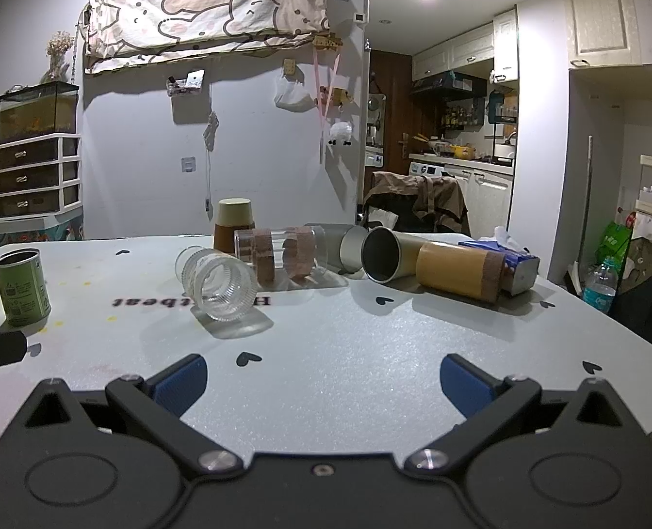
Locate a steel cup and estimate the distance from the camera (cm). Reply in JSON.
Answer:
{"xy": [384, 254], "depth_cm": 54.4}

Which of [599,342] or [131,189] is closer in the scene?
[599,342]

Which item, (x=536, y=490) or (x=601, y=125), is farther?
(x=601, y=125)

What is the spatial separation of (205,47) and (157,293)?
1.048 meters

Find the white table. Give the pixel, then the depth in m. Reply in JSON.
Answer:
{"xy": [367, 334], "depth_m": 0.389}

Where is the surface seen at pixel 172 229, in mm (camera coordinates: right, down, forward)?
(-598, -136, 1320)

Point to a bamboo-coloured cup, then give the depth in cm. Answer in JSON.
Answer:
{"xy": [457, 271], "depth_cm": 47.1}

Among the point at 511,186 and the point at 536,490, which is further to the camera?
the point at 511,186

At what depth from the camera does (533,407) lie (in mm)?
76

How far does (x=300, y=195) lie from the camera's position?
1.366m

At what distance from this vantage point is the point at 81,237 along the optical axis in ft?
3.968

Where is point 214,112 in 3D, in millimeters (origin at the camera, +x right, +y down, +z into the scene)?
(-410, -561, 1208)

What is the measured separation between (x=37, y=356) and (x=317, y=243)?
39.7cm

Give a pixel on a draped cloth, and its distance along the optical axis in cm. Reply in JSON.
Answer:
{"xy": [416, 203], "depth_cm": 141.3}

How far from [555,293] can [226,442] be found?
0.531 metres

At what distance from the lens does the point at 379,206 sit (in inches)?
55.44

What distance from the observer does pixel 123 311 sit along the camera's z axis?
0.407 meters

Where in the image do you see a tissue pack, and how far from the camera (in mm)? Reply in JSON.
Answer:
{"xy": [508, 263], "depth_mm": 473}

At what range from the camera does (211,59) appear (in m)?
1.135

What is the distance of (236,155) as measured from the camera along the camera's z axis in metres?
1.279

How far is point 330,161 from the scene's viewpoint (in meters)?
1.342

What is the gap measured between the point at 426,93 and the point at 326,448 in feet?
11.490
